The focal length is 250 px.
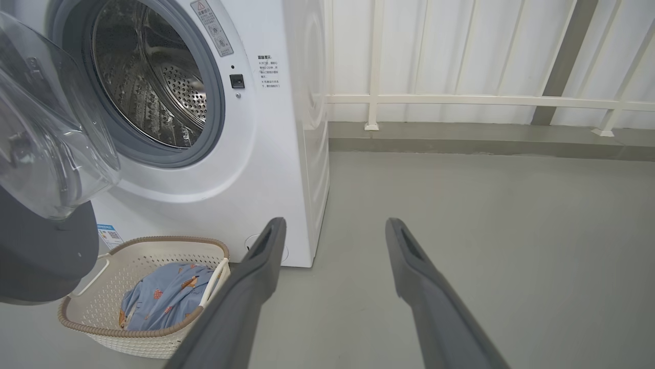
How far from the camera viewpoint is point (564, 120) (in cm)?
120.5

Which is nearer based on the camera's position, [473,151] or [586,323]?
[586,323]

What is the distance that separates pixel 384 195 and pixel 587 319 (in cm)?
58.1

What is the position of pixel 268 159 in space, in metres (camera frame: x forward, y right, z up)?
(0.463, -0.104, 0.043)

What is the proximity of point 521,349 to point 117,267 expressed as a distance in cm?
84.6

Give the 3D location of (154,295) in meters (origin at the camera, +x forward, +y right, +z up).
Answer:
(0.501, -0.346, -0.225)

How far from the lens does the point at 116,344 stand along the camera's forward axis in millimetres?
421

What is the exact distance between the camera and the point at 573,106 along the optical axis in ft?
3.532

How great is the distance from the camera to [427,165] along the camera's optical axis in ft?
3.511

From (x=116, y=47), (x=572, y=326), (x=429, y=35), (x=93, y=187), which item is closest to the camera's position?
(x=93, y=187)

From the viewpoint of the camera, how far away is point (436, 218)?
79.0 cm

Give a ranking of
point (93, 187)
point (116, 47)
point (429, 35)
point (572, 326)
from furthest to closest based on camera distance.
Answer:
1. point (429, 35)
2. point (116, 47)
3. point (572, 326)
4. point (93, 187)

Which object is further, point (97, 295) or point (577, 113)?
point (577, 113)

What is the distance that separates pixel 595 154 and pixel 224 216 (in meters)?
1.493

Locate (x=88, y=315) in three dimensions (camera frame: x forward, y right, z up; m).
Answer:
(0.467, -0.461, -0.255)

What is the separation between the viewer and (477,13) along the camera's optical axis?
0.977 m

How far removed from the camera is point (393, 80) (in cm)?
118.2

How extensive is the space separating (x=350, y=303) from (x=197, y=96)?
0.665 m

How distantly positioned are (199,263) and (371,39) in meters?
1.072

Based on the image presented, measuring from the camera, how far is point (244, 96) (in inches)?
16.58

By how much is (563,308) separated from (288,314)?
0.596m

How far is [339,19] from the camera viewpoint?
1065 mm

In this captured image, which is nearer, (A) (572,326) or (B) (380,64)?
(A) (572,326)
